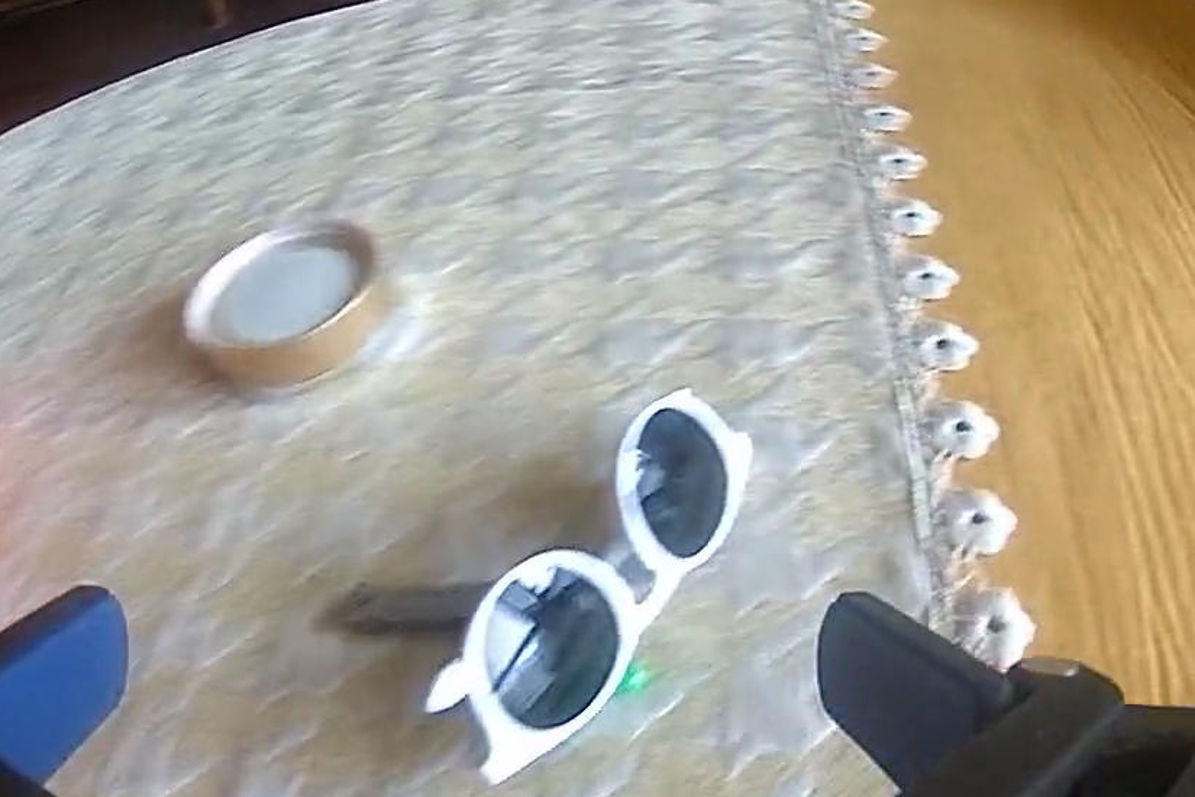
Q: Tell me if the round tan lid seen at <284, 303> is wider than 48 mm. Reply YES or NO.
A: YES
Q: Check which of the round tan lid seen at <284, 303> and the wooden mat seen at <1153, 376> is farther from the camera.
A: round tan lid
